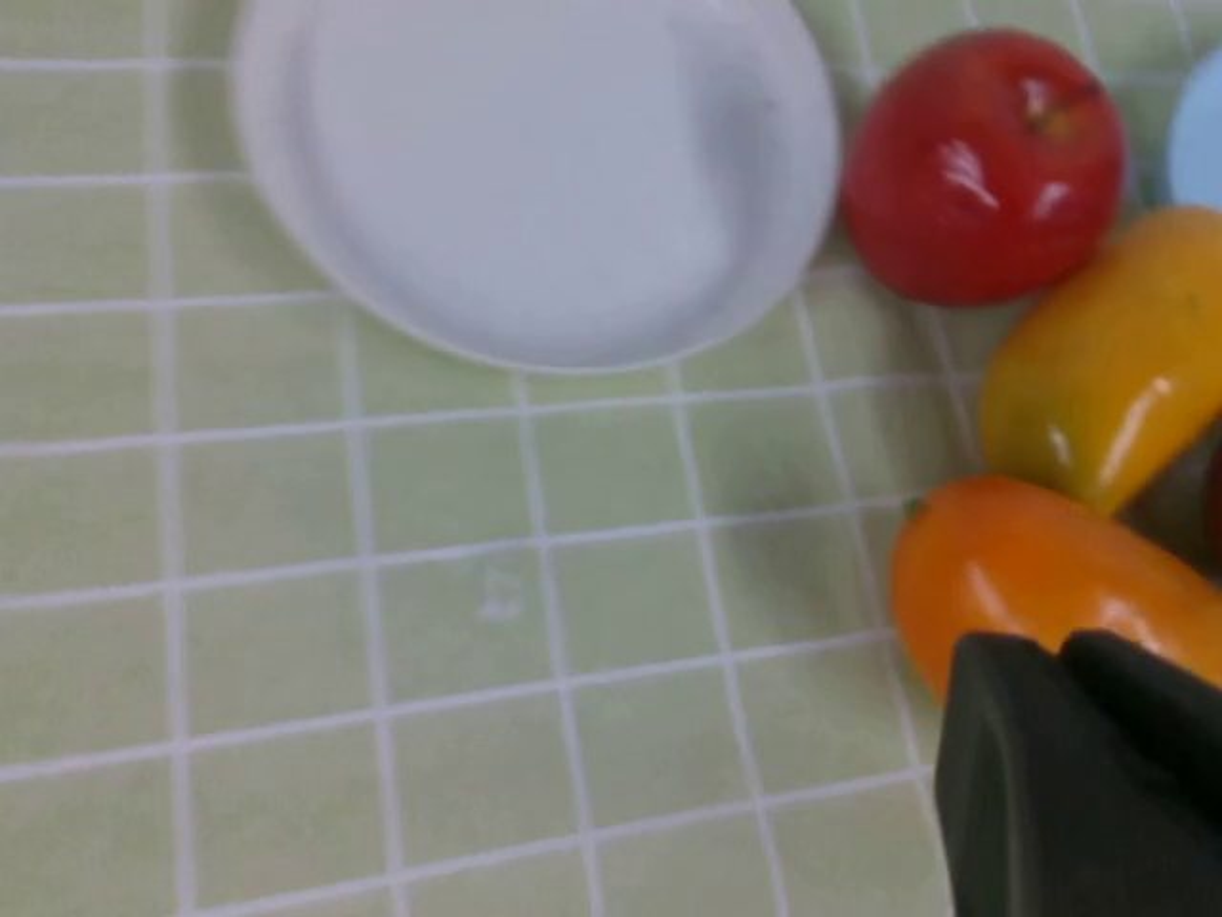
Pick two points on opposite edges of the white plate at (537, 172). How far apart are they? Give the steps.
Real size ≈ 17.1 cm
Opposite edges: (256, 185), (835, 185)
Apparent size = 835 - 256 = 579 px
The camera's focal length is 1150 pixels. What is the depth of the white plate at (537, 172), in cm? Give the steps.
Depth = focal length * real size / apparent size = 1150 * 17.1 / 579 = 34.0 cm
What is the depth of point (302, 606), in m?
0.299
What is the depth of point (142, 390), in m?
0.309
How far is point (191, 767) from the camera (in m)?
0.281
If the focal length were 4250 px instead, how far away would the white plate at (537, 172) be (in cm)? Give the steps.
Depth = focal length * real size / apparent size = 4250 * 17.1 / 579 = 125.5 cm
